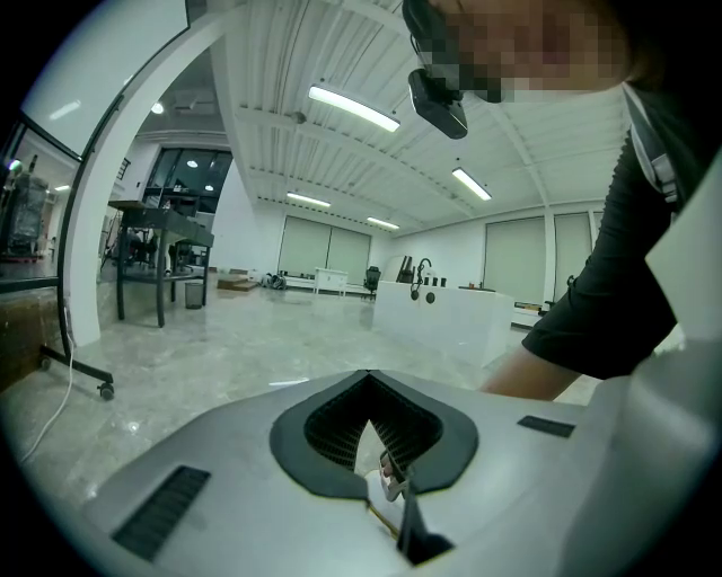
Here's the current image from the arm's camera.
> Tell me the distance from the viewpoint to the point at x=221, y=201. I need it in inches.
160.1 in
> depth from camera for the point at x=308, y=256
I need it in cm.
550.1 cm
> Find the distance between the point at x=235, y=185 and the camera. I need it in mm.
4171 mm
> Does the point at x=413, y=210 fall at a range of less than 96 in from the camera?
no
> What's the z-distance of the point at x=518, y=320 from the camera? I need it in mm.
3000 mm
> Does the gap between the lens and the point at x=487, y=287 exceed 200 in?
no
